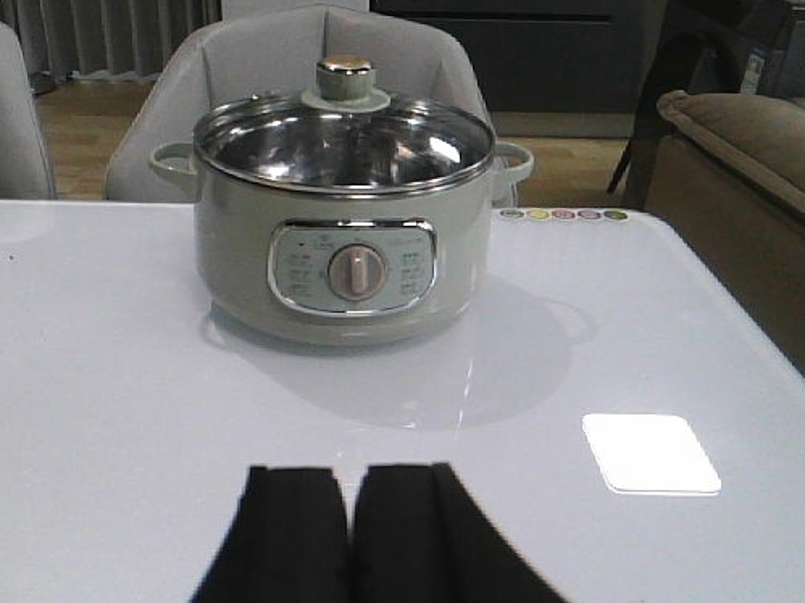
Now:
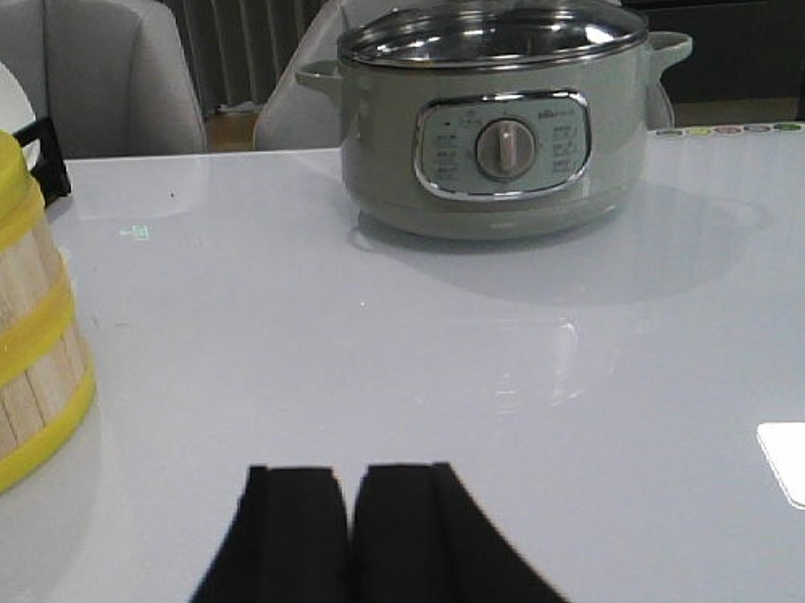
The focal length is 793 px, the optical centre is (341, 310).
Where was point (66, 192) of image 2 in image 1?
out of view
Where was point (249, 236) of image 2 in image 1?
[96, 320]
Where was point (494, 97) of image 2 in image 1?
[348, 223]
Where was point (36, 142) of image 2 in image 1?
out of view
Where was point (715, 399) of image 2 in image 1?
[534, 553]
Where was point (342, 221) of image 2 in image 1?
[196, 305]
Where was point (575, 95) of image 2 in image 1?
[423, 224]
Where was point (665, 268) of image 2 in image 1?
[499, 386]
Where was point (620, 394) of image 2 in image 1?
hidden
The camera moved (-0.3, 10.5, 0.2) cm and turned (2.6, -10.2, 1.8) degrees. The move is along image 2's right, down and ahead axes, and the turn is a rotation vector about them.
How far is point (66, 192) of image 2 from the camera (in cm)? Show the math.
Match in image 1: out of view, so can't triangulate
Depth ≈ 80.3 cm
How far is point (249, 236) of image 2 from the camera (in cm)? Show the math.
Match in image 1: (96, 320)
Lens distortion: small
Corrected for the turn = (96, 320) rotated by (-2.6, 10.2, -1.8) degrees = (245, 360)
Disparity in y = 360 - 236 = 124 px
Pixels from centre = 360 - 310 = 50 px
Depth = (focal length × move down - pixels from centre × move ahead) / disparity = (793 × 10.5 - 50 × 0.2) / 124 = (8326.5 - 10) / 124 = 8316.5 / 124 = 67.1 cm
